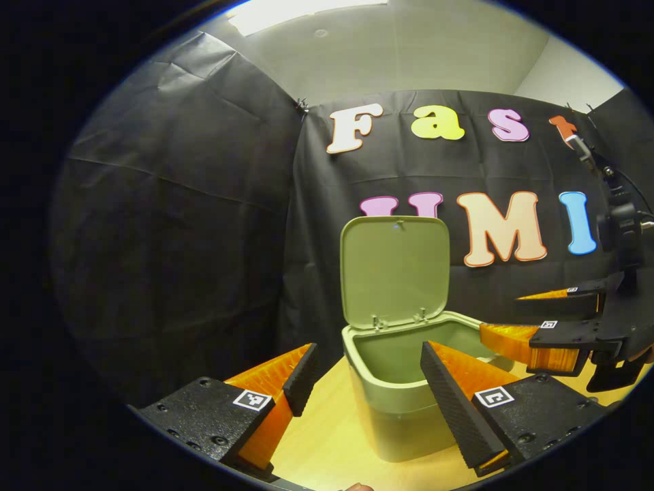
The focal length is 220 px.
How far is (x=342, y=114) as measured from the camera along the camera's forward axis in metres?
0.90

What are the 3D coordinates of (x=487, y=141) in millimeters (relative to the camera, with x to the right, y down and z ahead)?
(628, -502, 603)

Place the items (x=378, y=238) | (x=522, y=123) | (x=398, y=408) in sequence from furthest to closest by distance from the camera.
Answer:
1. (x=522, y=123)
2. (x=378, y=238)
3. (x=398, y=408)

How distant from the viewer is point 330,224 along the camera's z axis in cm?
87.8

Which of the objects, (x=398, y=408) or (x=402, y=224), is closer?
(x=398, y=408)

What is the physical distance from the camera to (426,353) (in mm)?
119

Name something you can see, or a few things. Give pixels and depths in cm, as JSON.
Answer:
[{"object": "sage-green plastic desktop bin", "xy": [403, 409], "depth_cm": 15.2}]

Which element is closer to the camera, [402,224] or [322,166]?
[402,224]

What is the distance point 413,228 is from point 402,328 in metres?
0.19

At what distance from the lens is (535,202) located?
1.658ft

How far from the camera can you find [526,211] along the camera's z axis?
0.53 m

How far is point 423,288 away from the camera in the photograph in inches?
13.09

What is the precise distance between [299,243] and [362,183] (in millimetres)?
386

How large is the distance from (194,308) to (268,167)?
61.2 centimetres

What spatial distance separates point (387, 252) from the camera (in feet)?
1.06

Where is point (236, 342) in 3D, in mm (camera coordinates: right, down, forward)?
(-305, 342, 584)

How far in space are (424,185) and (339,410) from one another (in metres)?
0.84

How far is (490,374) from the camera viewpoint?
0.07 metres
